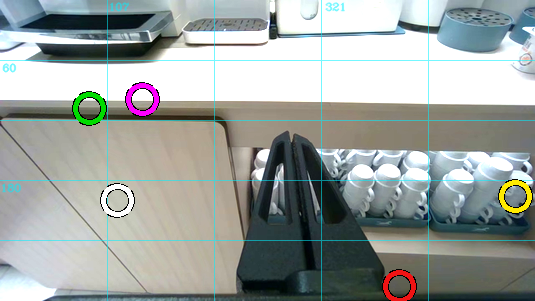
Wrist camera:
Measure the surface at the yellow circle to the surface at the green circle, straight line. 101.7 cm
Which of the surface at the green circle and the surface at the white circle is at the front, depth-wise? the surface at the green circle
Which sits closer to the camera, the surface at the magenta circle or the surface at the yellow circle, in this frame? the surface at the magenta circle
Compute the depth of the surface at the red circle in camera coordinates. 89.6 cm
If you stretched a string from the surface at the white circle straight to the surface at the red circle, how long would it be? 89.4 cm
